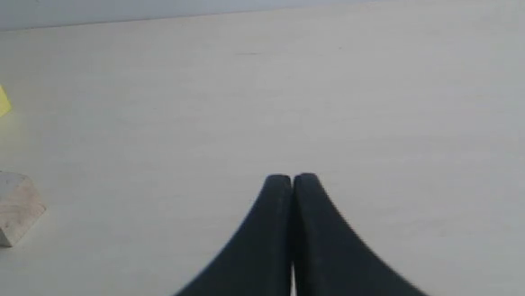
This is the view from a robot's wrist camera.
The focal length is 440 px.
To be level with the wooden cube at pixel (18, 207), the gripper must still advance 19.0 centimetres.
The left/right displacement of the wooden cube at pixel (18, 207) relative to the tool tip is 20.5 centimetres to the left.
